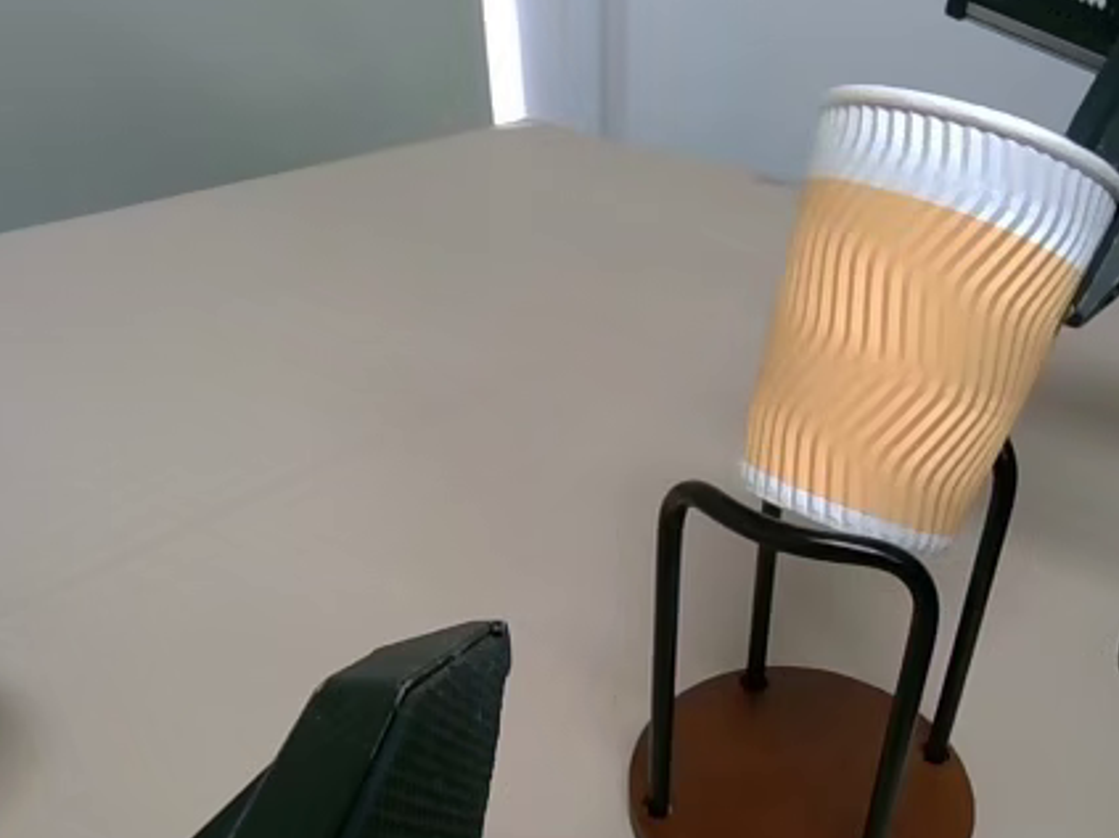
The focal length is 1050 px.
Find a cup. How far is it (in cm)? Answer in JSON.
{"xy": [951, 226], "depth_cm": 20.3}
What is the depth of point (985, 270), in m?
0.207
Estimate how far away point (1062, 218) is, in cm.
20.4
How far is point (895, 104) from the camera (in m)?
0.201
